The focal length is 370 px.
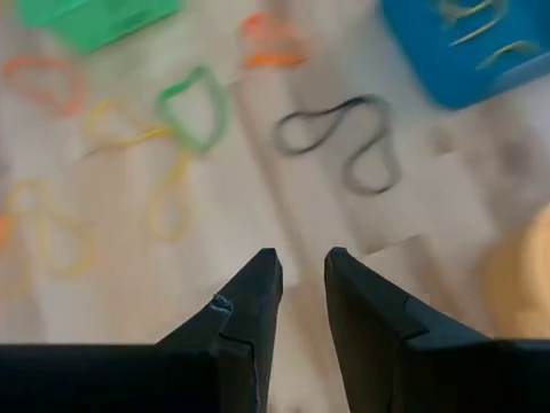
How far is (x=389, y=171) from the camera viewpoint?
0.258 meters

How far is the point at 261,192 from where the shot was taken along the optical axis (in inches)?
10.34

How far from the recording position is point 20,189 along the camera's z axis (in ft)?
0.911

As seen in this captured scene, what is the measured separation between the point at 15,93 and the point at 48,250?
0.438 ft

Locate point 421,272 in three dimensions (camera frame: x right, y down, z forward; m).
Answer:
(0.095, 0.043, 0.244)

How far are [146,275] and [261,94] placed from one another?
0.154m

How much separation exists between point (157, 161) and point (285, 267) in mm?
121

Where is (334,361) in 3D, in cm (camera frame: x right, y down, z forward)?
(3.8, 9.8, 23.7)

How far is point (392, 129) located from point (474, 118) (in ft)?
0.189

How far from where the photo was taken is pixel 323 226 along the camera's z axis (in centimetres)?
25.5

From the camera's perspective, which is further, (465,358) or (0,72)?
(0,72)

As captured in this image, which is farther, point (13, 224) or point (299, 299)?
point (13, 224)

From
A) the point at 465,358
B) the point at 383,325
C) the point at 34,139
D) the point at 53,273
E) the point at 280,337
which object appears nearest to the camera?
the point at 465,358

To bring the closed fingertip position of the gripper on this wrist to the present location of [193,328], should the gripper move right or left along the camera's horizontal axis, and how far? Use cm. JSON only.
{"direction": "left", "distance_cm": 2.3}

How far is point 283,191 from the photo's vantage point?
262 millimetres

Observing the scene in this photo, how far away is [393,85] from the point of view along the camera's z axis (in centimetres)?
27.1

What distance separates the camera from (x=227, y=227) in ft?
0.852

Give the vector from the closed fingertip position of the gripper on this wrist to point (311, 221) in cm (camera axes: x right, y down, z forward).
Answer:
(1.5, -0.7, 14.7)

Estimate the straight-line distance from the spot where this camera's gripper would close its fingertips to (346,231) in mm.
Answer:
148

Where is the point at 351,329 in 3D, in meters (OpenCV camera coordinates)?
(0.017, 0.028, 0.084)

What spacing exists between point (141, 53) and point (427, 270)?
0.266 m

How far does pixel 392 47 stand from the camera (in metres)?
0.276

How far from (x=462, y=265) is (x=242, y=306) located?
0.706ft

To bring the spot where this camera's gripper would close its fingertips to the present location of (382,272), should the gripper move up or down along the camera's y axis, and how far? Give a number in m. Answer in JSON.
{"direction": "down", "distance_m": 0.026}

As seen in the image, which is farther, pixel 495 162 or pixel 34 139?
pixel 34 139

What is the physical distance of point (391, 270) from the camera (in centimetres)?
24.5

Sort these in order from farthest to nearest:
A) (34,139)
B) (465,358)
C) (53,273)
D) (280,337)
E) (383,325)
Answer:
(34,139), (53,273), (280,337), (383,325), (465,358)
